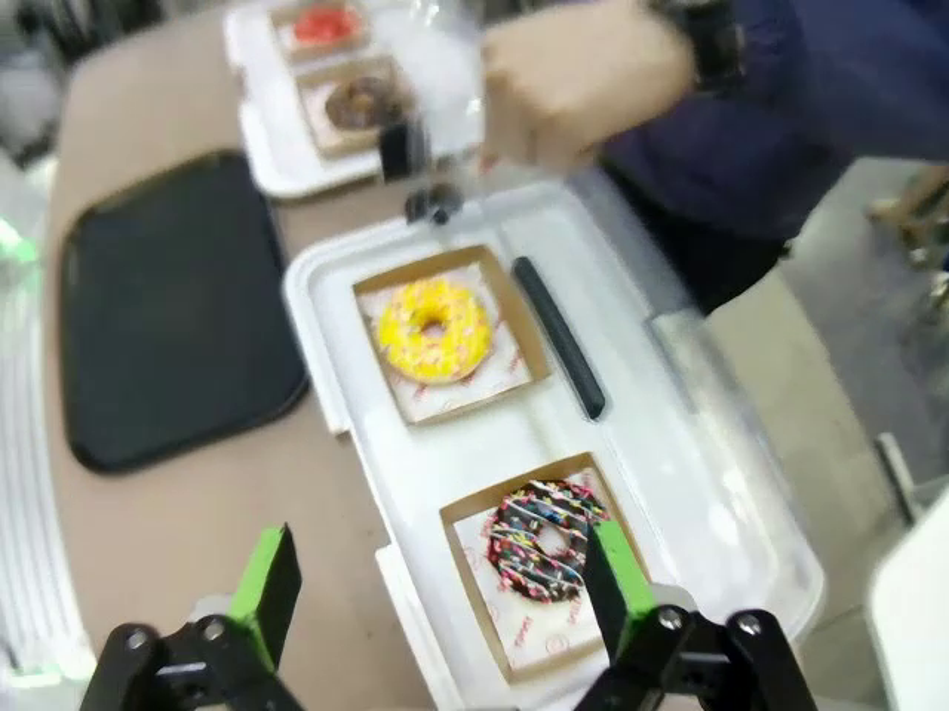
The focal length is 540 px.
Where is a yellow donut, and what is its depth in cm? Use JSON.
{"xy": [430, 356], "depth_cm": 42.3}
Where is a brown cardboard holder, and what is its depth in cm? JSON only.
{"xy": [522, 334], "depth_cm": 45.2}
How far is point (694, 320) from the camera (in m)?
0.46
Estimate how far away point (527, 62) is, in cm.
23.3
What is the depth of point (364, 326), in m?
0.46
